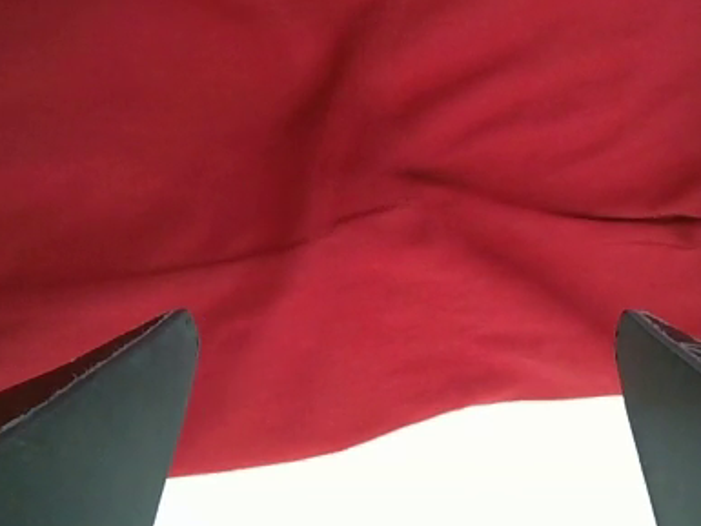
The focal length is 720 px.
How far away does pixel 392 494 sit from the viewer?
302 mm

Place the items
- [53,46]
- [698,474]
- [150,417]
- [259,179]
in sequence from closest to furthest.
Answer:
[698,474], [150,417], [53,46], [259,179]

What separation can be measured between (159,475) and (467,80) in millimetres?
157

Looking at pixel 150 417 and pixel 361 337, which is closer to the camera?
pixel 150 417

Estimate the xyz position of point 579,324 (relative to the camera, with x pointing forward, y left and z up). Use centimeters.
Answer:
(30.9, -10.1, -2.8)

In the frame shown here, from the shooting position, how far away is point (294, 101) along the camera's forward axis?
208mm

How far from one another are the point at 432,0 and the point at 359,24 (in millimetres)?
26

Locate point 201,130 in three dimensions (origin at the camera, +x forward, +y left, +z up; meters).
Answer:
(0.200, 0.042, 0.037)

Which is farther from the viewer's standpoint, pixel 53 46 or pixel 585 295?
pixel 585 295

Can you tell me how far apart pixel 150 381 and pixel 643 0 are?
0.223 metres

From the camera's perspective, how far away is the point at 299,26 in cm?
20.0

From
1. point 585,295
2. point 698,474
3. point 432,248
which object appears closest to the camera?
point 698,474

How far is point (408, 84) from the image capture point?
0.221 meters

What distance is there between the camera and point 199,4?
0.186 metres

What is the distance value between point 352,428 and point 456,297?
65 mm

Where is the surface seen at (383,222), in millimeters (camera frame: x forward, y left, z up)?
(242, -11, 13)

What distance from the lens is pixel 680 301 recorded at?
334mm

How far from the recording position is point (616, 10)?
246mm

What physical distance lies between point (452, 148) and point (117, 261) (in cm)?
11.2

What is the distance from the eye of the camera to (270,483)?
271 millimetres

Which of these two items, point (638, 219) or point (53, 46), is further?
point (638, 219)

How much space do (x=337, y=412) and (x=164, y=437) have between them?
142 millimetres

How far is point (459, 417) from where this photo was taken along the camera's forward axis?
301 mm
